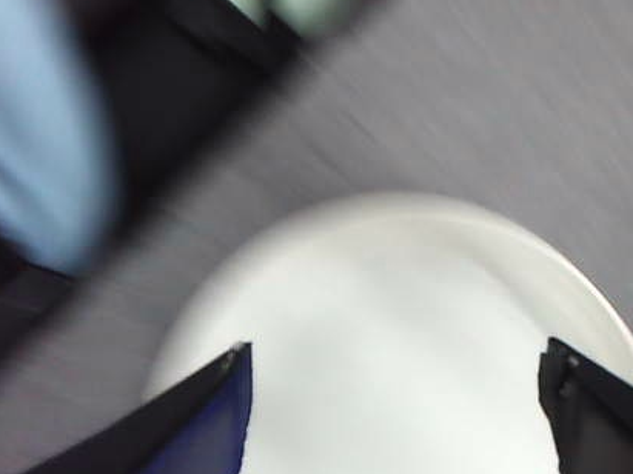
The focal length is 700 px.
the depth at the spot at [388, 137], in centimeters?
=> 37.0 cm
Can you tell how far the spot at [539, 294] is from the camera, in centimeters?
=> 30.8 cm
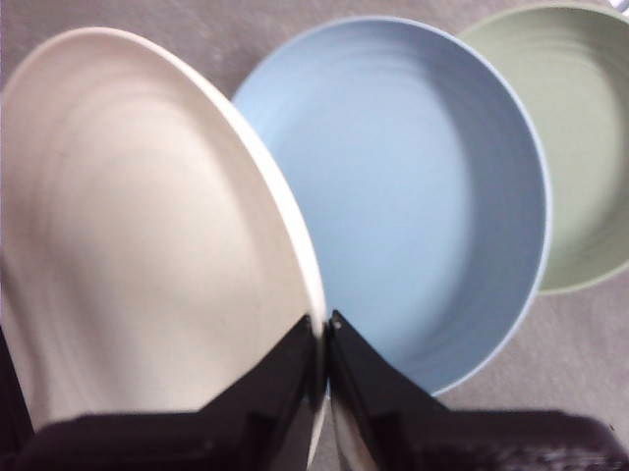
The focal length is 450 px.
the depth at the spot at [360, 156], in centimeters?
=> 25.5 cm
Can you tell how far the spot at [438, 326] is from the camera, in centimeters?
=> 22.4 cm
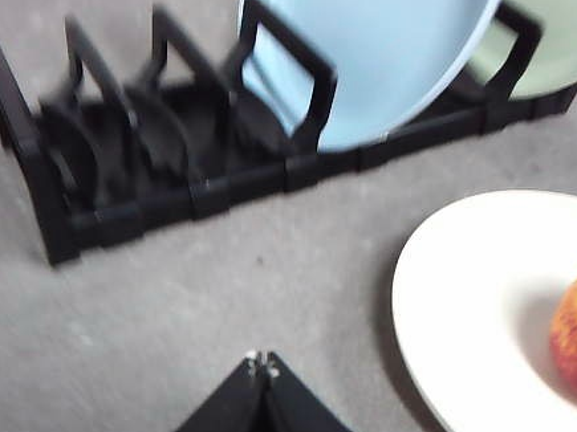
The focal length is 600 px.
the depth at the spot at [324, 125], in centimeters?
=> 37.0 cm
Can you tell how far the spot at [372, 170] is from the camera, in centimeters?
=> 41.5 cm
